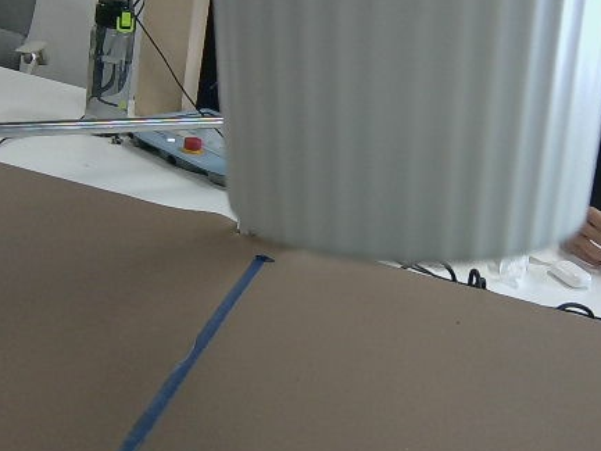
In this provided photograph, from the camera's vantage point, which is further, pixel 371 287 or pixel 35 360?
pixel 371 287

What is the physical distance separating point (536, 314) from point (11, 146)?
802mm

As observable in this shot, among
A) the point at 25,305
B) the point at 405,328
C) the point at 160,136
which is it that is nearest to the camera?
the point at 25,305

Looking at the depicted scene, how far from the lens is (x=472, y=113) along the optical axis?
0.201m

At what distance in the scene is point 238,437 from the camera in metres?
0.386

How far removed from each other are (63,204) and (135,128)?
0.245 meters

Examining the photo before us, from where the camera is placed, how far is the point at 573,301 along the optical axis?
0.871 metres

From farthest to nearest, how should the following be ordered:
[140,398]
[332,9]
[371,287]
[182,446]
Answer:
[371,287] > [140,398] > [182,446] > [332,9]

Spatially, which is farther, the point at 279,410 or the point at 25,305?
the point at 25,305

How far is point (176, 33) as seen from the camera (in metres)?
1.217

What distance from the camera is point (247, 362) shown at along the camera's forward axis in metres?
0.453

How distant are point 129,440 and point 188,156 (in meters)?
0.704

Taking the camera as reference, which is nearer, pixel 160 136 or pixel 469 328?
pixel 469 328

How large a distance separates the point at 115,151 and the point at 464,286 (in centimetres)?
66.4

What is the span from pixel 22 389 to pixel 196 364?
4.12 inches

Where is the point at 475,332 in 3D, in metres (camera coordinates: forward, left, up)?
(0.548, -0.151, -0.093)

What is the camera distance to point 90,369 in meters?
0.420

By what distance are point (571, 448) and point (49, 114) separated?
3.428 ft

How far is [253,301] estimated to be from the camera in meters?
0.529

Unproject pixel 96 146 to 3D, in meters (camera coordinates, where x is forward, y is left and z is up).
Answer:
(1.071, 0.330, 0.129)

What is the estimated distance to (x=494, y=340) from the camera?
0.539m

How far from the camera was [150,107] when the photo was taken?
1274 millimetres

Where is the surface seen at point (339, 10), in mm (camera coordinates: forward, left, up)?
(191, -12, 65)
